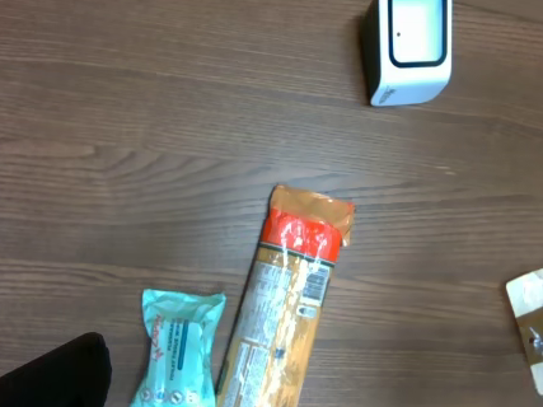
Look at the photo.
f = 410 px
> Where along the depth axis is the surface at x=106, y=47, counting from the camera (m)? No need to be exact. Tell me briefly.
0.48 m, roughly.
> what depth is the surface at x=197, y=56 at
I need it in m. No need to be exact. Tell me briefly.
Estimated at 0.49 m.
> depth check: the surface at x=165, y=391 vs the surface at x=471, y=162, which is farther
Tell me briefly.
The surface at x=471, y=162, by depth.
